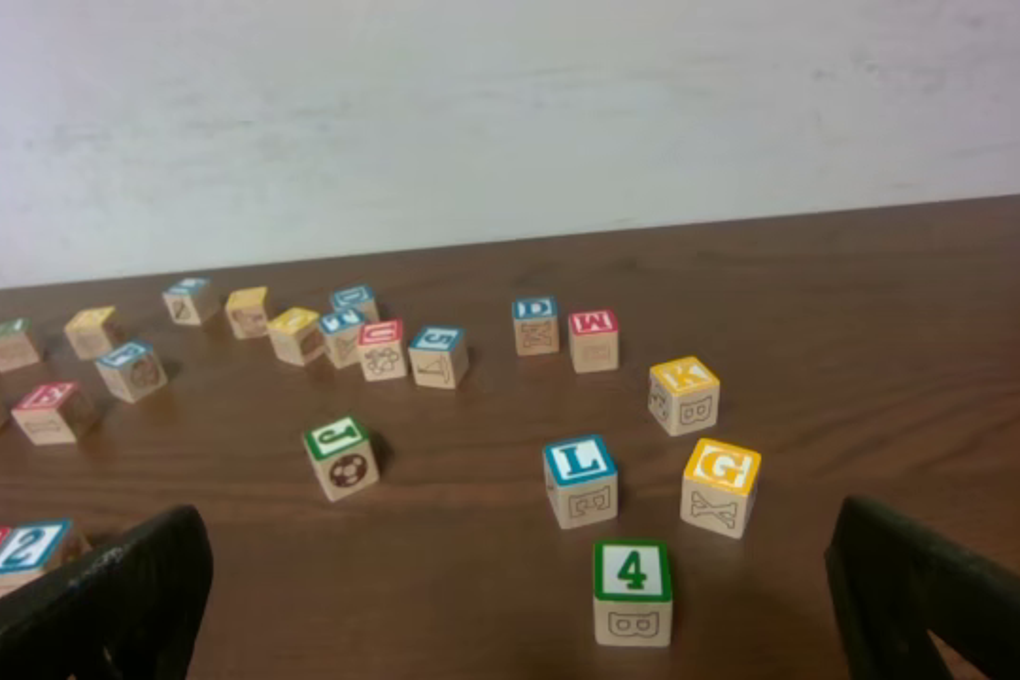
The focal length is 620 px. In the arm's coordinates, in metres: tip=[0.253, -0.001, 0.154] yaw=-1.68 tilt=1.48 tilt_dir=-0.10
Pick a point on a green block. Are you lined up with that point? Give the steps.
Green block: at (631, 563)
Spot straight below the gripper: below the picture
Gap right in the picture ≈ 0.035 m
Gap up in the picture ≈ 0.106 m
Picture right, in the arm's axes = (cos(yaw), sin(yaw)) = (cos(-1.68), sin(-1.68)) = (-0.109, -0.994)
Picture up, in the arm's axes = (-sin(yaw), cos(yaw)) = (0.994, -0.109)
Move = gap right × picture right + gap up × picture up = 0.035 × (-0.109, -0.994) + 0.106 × (0.994, -0.109) = (0.102, -0.046) m
Goal = tip + move = (0.253, -0.001) + (0.102, -0.046) = (0.355, -0.047) m
Distance to move = √(0.102² + (-0.046)²) = 0.112 m
Lined up (within 0.02 m)? 0.112 ≥ 0.02, so no
